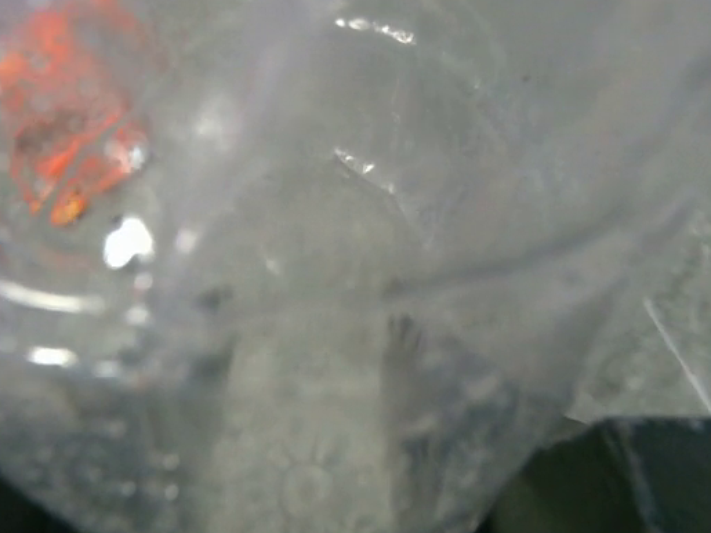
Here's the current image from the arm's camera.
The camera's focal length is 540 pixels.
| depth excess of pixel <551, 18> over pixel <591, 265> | 0.062 m |
